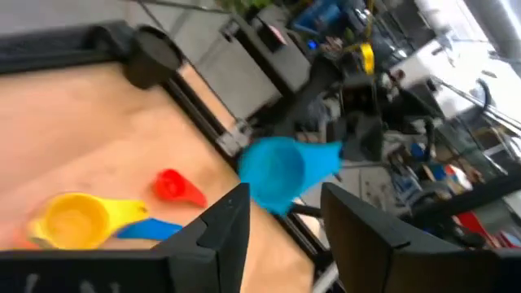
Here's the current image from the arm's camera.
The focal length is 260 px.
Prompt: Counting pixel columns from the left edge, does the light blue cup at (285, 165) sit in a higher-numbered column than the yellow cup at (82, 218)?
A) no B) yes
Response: B

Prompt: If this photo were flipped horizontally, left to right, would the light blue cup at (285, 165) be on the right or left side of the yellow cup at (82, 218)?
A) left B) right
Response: A

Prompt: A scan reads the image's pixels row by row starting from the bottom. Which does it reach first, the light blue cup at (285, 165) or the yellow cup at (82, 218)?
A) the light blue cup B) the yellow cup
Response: B

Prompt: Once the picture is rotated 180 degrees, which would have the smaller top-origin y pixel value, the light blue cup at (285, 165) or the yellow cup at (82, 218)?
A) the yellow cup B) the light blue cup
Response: A

